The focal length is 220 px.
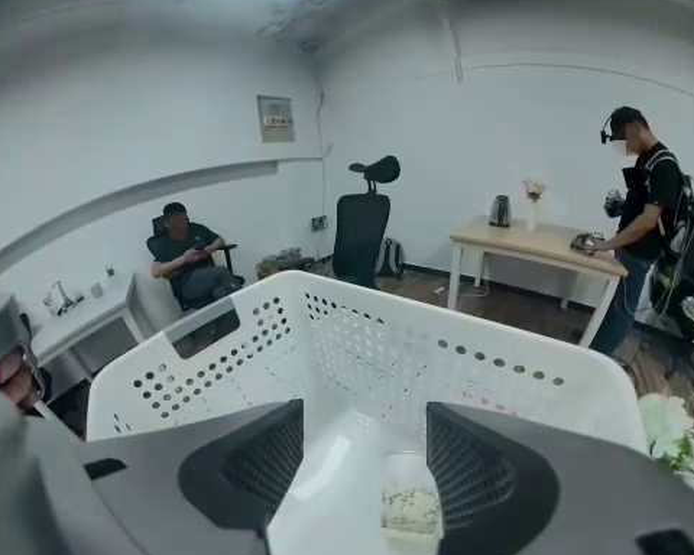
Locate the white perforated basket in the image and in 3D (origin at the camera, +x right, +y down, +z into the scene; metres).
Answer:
(330, 327), at (-0.021, 0.063, 0.273)

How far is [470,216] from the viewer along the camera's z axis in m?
1.99

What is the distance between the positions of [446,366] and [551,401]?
0.10 metres

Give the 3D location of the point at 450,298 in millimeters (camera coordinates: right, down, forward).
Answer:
(704, 133, 1398)

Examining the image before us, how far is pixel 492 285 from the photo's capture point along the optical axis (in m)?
2.10

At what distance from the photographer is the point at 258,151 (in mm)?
2320

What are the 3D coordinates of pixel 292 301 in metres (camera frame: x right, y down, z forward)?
(-0.072, 0.031, 0.287)

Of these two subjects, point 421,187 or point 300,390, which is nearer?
point 300,390

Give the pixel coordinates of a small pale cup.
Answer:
(411, 506)

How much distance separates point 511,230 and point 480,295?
2.872ft

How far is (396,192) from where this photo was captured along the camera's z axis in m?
2.47

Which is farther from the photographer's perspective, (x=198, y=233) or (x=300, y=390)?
(x=198, y=233)

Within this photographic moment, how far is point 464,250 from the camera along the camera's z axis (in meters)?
2.14

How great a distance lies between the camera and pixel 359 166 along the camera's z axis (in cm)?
126.1

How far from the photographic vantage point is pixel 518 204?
1642 millimetres

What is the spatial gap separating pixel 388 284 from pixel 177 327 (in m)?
2.32

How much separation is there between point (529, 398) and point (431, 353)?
0.311 ft

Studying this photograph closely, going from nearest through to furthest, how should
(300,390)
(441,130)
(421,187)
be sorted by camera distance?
(300,390) → (441,130) → (421,187)

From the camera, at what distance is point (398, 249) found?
266.5 centimetres
